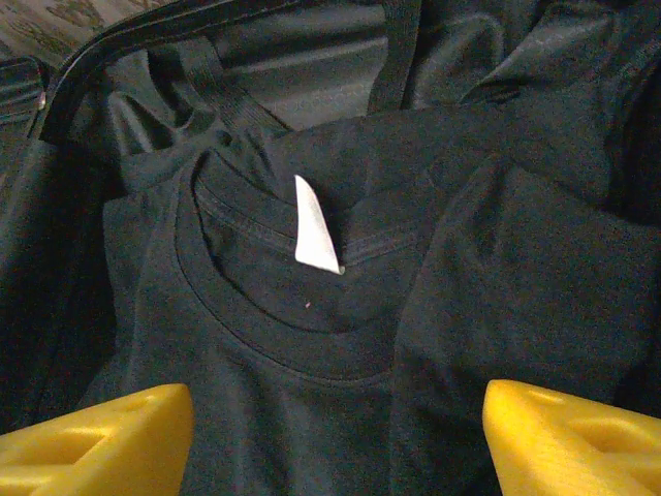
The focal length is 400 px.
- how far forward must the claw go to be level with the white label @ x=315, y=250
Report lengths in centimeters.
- Around 11.5 cm forward.
